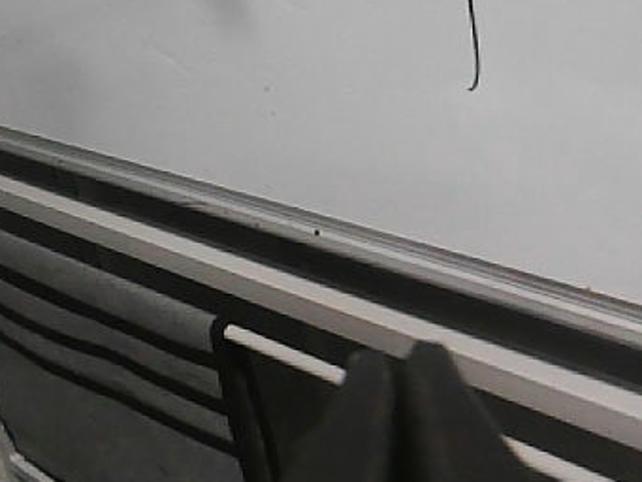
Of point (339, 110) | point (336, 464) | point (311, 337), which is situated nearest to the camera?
point (336, 464)

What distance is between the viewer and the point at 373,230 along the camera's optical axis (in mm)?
457

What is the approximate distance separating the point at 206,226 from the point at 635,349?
28.2 cm

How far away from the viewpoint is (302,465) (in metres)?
0.087

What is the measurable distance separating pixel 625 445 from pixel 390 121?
0.180m

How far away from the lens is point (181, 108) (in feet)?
1.704

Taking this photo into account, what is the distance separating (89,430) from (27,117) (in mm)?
314

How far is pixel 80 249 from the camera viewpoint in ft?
2.328

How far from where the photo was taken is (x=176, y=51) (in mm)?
498

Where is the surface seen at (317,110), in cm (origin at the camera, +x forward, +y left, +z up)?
(44.2, 0.2, 6.3)

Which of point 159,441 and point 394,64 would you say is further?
point 159,441

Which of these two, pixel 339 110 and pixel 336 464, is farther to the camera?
pixel 339 110

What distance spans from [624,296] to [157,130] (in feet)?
0.971

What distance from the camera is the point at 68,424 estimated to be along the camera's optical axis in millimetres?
875

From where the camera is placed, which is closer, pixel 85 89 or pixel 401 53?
pixel 401 53

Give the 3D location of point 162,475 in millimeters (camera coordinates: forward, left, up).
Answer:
(782, 126, -188)

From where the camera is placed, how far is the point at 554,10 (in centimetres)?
32.6

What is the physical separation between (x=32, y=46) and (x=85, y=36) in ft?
0.214

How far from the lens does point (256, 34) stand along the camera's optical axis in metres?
0.446

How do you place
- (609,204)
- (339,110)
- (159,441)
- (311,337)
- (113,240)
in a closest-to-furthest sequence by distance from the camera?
1. (609,204)
2. (339,110)
3. (311,337)
4. (113,240)
5. (159,441)

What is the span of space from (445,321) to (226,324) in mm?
191

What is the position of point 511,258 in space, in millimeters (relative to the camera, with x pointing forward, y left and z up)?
(401, -83, -8)

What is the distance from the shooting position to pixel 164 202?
589mm
